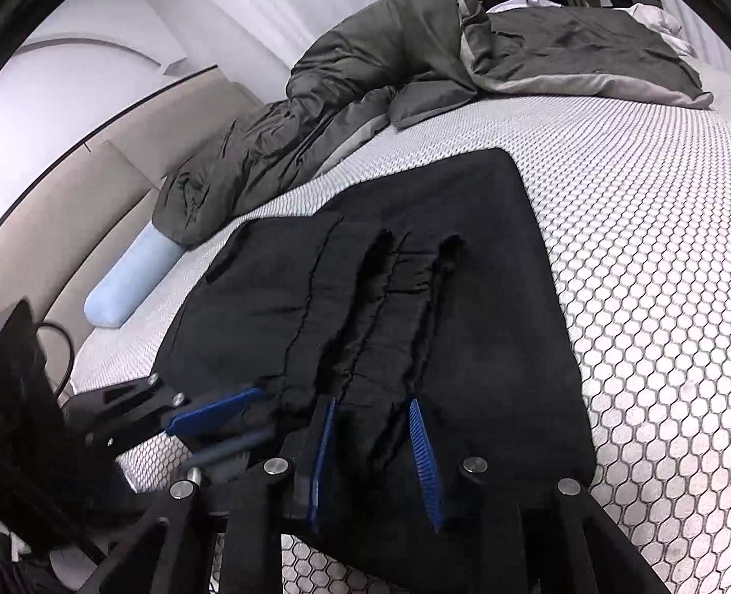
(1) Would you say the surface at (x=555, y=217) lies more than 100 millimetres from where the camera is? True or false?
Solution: true
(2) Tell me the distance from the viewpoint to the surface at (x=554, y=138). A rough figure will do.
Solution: 295 millimetres
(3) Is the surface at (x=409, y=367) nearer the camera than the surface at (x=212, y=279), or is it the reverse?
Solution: the surface at (x=409, y=367)
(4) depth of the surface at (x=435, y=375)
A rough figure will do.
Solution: 146 millimetres
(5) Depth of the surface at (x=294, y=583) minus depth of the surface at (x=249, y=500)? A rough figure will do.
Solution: 42 millimetres
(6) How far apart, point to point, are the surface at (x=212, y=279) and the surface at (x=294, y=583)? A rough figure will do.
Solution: 226 millimetres
